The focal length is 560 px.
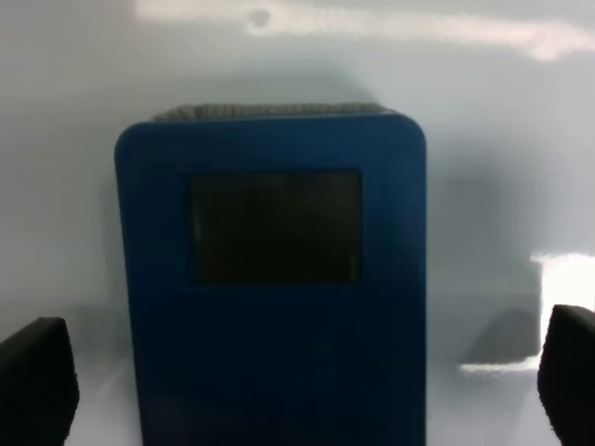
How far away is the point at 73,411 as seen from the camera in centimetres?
9.7

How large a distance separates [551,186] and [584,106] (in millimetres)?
20

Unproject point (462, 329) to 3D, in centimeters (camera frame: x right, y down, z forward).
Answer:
(4.1, 2.5, 14.0)

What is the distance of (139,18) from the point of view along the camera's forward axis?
0.433 ft

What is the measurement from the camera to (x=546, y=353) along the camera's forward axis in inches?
4.53

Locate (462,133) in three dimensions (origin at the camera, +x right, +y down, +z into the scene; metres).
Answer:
(0.039, -0.022, 0.131)

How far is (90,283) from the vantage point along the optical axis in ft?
0.459

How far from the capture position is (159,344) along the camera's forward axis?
0.379 feet

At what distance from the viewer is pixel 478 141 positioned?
0.131m

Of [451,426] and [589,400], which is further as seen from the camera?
[451,426]

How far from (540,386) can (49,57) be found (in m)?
0.131

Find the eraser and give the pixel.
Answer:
(280, 280)

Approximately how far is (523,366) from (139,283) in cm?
9.5

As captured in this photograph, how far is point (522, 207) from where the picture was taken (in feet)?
0.442

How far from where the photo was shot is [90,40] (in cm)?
13.3

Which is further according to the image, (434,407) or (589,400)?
(434,407)

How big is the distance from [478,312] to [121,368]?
90 mm
